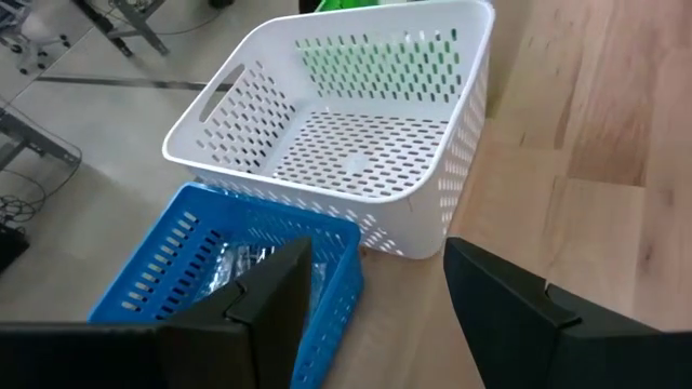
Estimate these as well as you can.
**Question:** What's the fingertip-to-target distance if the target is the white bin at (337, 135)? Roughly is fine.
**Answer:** About 21 cm.

